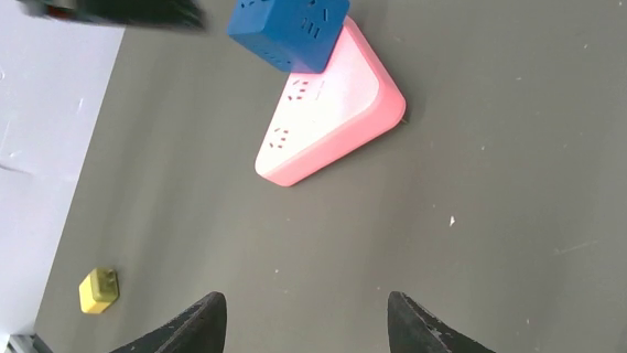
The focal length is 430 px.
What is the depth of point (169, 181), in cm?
50.1
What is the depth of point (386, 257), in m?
0.313
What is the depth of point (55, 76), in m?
0.660
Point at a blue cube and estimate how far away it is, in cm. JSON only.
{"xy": [289, 17], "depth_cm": 29.6}
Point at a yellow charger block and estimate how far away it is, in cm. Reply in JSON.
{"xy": [100, 287], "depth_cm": 50.9}
